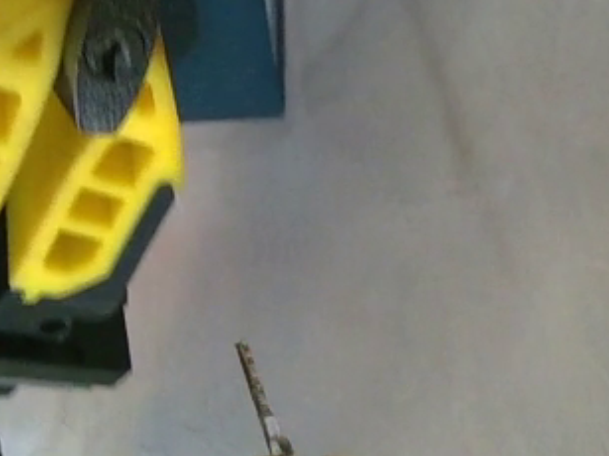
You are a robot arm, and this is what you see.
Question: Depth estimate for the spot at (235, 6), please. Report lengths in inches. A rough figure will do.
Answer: approx. 7 inches

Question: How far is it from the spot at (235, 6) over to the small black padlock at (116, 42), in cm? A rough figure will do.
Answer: approx. 6 centimeters

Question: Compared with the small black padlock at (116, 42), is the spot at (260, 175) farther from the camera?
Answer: yes

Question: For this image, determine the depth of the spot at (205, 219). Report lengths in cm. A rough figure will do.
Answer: approx. 30 centimeters

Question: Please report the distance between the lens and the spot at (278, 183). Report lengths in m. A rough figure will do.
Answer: approx. 0.25 meters

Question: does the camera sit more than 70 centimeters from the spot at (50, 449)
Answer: no

